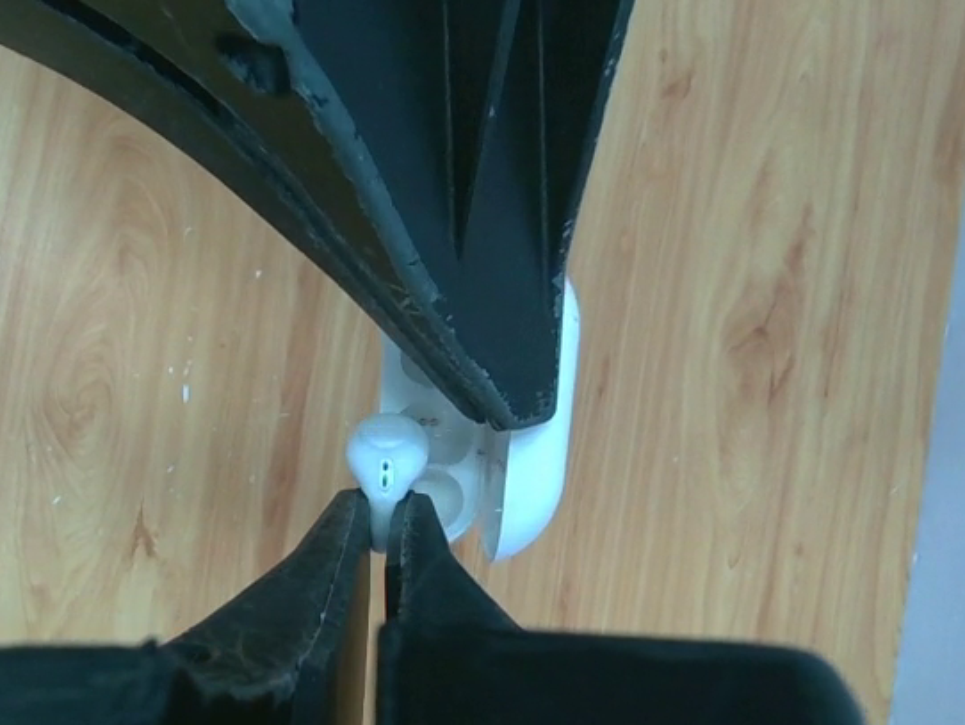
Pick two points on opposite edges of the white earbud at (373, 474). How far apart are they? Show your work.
Actual span ~ 1.2 cm
Endpoints: (348, 461), (407, 491)
Span in pixels = sqrt((407 - 348)**2 + (491 - 461)**2) = 66 px
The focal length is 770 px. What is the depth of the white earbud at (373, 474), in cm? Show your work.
Distance from the camera = focal length * actual span / span in pixels = 770 * 1.2 / 66 = 14.0 cm
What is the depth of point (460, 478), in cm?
15.2
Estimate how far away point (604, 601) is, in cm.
45.2
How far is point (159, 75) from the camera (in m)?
0.092
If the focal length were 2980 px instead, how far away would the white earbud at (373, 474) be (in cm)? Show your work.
Distance from the camera = focal length * actual span / span in pixels = 2980 * 1.2 / 66 = 54.2 cm
